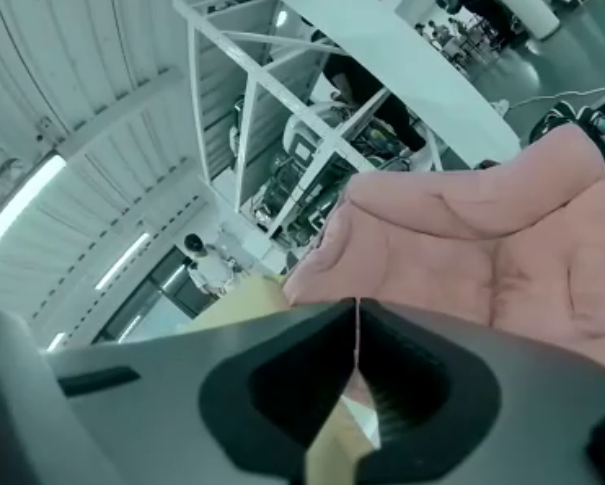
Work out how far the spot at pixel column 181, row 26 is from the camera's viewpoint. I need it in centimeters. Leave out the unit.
157.1
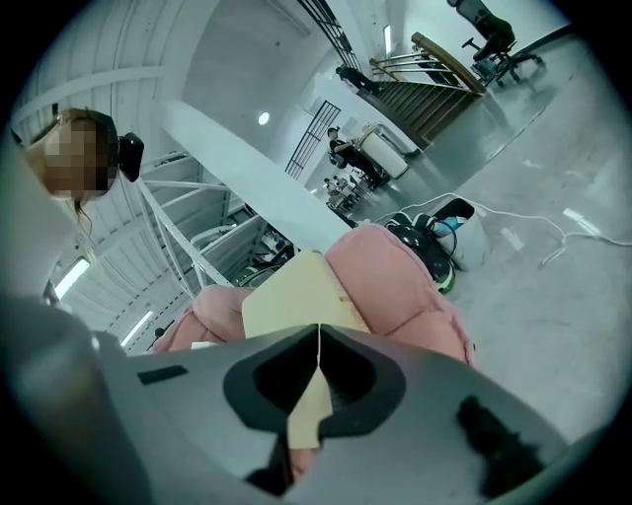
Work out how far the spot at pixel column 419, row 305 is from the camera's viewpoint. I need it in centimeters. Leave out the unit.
17.9
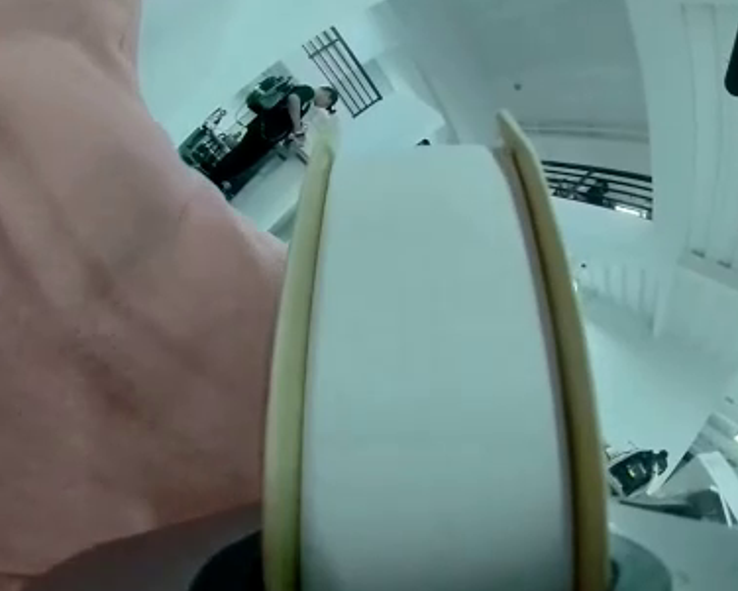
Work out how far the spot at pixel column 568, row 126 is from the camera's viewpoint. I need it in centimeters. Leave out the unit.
461.0
